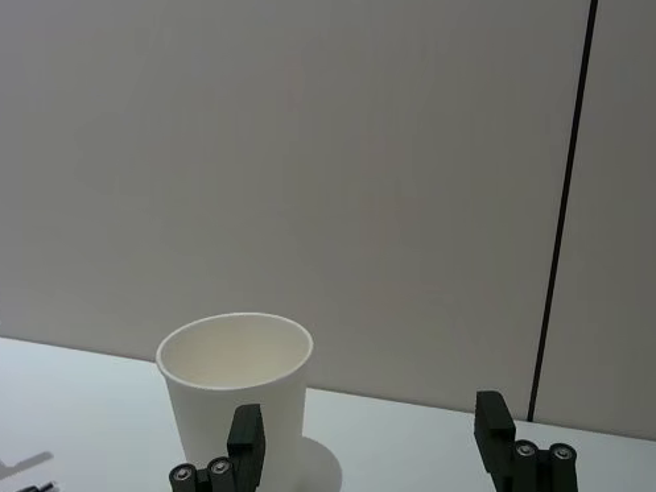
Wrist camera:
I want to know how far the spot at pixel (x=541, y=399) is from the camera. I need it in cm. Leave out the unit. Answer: 38.2
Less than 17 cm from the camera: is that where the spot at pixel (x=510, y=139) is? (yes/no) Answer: no
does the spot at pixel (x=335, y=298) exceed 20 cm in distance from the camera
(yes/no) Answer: yes
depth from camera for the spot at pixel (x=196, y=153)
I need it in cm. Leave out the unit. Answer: 41.7
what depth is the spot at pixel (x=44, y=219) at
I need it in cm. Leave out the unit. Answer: 48.5
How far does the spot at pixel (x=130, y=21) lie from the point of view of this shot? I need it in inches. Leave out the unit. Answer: 15.7
